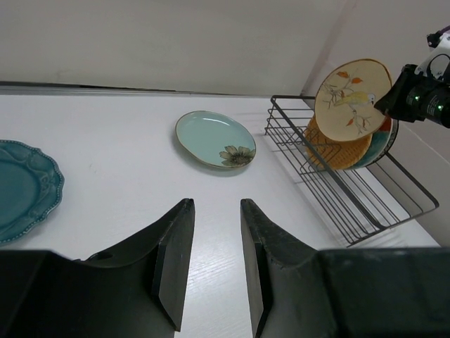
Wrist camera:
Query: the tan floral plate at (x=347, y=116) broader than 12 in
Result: nope
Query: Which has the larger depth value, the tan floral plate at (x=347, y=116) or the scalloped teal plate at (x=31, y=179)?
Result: the tan floral plate
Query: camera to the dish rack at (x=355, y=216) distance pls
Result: roughly 65.8 cm
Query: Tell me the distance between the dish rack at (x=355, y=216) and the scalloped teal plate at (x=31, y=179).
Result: roughly 66.6 cm
